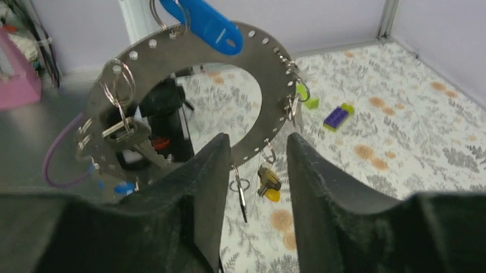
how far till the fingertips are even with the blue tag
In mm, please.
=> 45
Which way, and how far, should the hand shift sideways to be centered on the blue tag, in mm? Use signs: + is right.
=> -26
